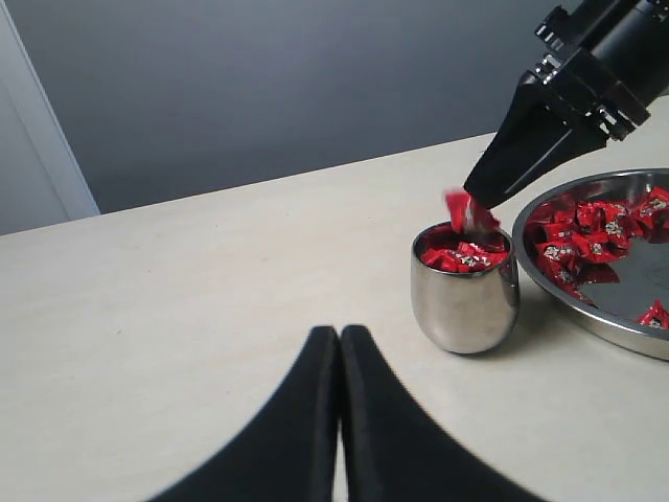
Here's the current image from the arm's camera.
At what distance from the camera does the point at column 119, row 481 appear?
13.2 in
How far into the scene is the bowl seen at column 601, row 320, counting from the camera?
13.6 in
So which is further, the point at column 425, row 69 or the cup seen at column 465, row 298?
the point at column 425, row 69
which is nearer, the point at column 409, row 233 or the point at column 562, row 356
the point at column 562, row 356
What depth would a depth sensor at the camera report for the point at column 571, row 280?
16.6 in
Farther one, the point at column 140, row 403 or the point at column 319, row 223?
the point at column 319, row 223
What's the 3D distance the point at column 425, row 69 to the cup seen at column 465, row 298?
27.3 in
